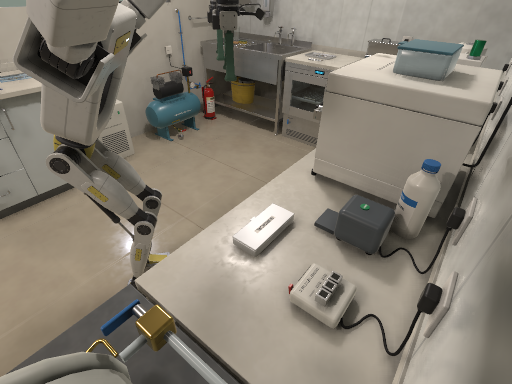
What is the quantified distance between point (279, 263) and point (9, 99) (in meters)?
2.194

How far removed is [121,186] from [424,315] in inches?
48.99

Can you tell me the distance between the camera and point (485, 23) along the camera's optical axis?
2.388 meters

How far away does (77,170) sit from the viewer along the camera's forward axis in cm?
119.5

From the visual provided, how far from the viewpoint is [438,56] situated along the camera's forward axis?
83.3 centimetres

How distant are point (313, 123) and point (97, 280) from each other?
2479 mm

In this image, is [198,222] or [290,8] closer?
[198,222]

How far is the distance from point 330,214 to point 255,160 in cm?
213.7

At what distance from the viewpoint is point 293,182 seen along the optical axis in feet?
3.631

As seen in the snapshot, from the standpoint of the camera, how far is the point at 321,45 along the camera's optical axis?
329.1cm

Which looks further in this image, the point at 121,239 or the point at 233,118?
the point at 233,118

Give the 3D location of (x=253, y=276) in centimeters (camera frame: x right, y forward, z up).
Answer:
(-0.6, 74.8, -21.7)

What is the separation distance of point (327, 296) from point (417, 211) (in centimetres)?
38.4

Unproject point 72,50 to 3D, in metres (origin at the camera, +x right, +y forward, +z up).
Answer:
(-0.465, 0.736, 0.358)

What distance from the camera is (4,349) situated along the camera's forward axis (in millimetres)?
1428

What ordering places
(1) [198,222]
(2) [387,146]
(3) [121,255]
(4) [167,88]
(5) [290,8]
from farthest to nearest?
(5) [290,8]
(4) [167,88]
(1) [198,222]
(3) [121,255]
(2) [387,146]

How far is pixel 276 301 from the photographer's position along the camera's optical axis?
691mm

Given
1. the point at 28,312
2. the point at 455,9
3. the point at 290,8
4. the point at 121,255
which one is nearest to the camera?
the point at 28,312

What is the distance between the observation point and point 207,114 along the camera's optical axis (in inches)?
150.57

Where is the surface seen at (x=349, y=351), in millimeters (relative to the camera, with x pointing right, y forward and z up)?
(193, 600, -329)

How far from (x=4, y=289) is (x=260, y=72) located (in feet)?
9.399

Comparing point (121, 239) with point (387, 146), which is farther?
point (121, 239)

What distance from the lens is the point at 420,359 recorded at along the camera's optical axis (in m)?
0.452
